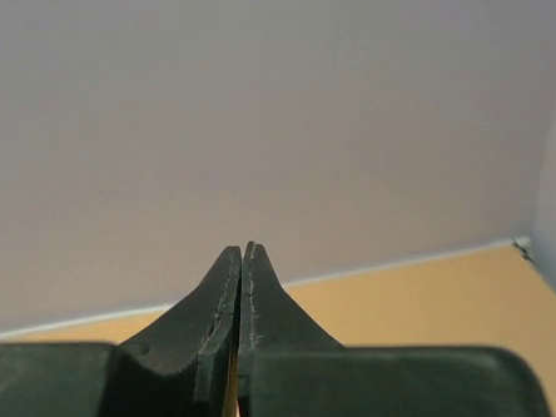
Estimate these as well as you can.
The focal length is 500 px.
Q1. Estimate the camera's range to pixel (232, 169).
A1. From where the picture was taken, pixel (232, 169) is about 62.0 centimeters away.

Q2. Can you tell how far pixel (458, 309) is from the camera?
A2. The depth of pixel (458, 309) is 66.1 centimeters.

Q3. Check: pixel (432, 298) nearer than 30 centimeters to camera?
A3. no

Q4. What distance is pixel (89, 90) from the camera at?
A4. Seen from the camera, pixel (89, 90) lies at a depth of 53.3 centimeters.

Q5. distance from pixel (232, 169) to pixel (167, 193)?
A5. Pixel (232, 169) and pixel (167, 193) are 8.9 centimeters apart.

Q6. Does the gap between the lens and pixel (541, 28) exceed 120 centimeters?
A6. no

